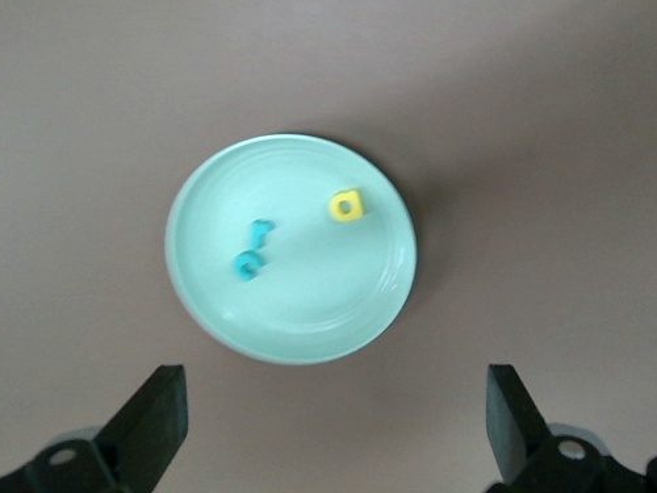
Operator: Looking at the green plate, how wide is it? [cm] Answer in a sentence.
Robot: Measured across, the green plate comes to 19.8 cm.
